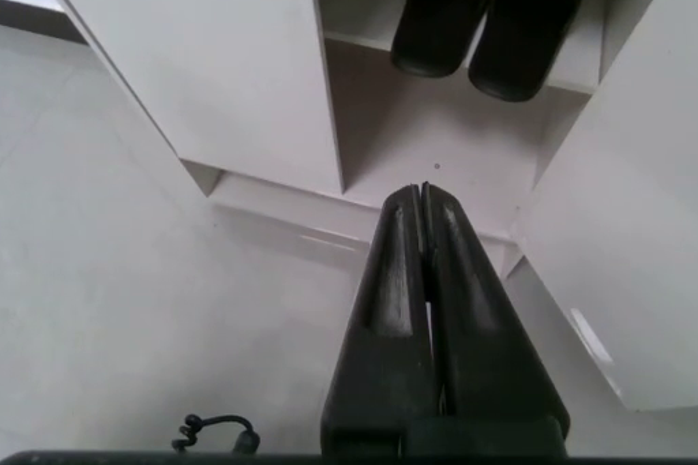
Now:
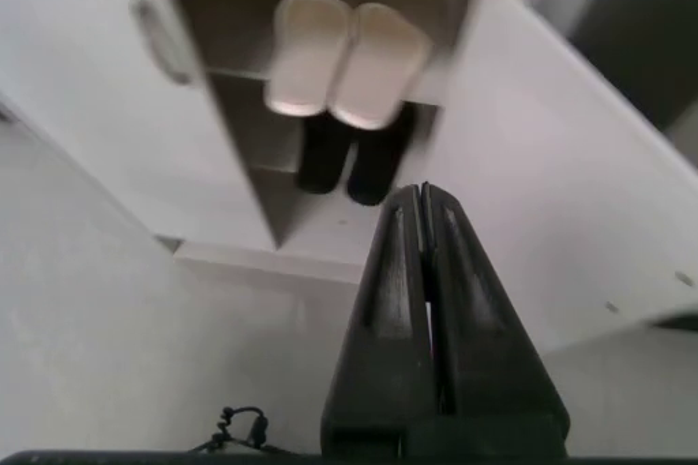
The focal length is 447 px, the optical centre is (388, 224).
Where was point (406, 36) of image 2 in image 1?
out of view
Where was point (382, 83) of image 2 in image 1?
out of view
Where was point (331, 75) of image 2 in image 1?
out of view
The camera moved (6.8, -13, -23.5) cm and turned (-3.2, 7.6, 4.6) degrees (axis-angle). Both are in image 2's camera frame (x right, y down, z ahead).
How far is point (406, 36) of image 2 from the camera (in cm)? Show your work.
Match in image 1: out of view, so can't triangulate
Estimated depth ≈ 55.4 cm
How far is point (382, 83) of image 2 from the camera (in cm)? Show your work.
Match in image 1: out of view, so can't triangulate
Estimated depth ≈ 54.3 cm
